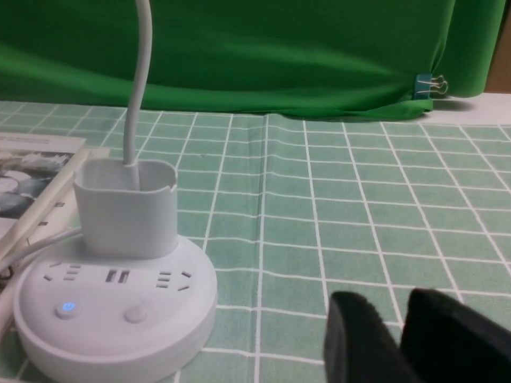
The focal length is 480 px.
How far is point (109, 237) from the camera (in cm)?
33.8
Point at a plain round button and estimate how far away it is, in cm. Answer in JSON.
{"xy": [67, 310], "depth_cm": 29.9}
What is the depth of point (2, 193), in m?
0.407
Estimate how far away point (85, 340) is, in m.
0.284
